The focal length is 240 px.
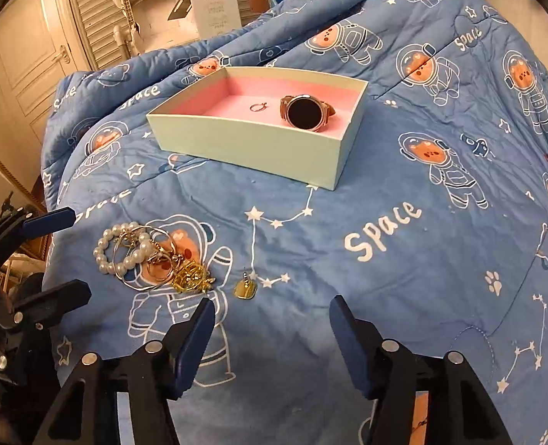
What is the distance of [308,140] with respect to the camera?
0.156m

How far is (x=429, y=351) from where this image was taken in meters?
0.101

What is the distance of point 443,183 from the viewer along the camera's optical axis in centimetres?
17.8

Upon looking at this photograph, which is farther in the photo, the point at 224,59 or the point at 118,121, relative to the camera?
the point at 224,59

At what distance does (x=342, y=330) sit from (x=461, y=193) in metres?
0.177

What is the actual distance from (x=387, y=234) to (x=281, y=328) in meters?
0.097

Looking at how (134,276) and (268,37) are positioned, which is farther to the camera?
(268,37)

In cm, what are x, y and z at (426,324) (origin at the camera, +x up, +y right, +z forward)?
(-6.0, 9.3, 11.2)

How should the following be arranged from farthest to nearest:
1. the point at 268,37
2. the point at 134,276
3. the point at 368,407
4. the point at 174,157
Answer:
1. the point at 268,37
2. the point at 174,157
3. the point at 134,276
4. the point at 368,407

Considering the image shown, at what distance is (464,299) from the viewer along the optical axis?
11.6cm

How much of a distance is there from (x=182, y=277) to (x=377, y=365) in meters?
0.123

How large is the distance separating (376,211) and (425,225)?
0.041 meters

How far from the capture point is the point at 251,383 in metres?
0.101

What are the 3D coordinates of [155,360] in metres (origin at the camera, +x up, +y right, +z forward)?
(-0.043, -0.038, 0.059)

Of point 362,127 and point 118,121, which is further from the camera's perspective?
point 118,121

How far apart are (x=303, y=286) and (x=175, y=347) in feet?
0.281

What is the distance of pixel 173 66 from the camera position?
1.013ft

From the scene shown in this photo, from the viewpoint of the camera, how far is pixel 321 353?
0.111 meters

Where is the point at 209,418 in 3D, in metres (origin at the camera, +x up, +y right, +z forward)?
(-0.100, -0.033, 0.087)

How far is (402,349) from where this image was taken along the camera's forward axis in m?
0.070

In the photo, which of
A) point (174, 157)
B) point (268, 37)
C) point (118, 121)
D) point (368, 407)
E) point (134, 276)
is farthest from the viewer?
point (268, 37)

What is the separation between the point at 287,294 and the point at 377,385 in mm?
81

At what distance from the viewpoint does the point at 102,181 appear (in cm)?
21.3
